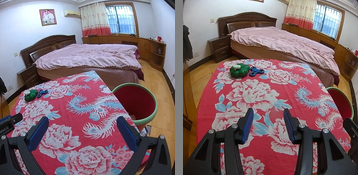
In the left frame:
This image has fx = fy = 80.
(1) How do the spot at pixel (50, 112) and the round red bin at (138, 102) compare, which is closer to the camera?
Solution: The spot at pixel (50, 112) is the nearer one.
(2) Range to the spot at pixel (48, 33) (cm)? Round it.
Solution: 190 centimeters.
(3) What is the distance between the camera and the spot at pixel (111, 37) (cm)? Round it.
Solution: Roughly 257 centimeters.
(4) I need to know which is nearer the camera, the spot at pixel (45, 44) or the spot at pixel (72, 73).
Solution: The spot at pixel (72, 73), I think.
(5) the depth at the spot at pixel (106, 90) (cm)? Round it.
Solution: Somewhere near 36 centimeters.
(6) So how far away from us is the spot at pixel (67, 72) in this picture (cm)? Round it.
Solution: The spot at pixel (67, 72) sits about 111 centimeters away.
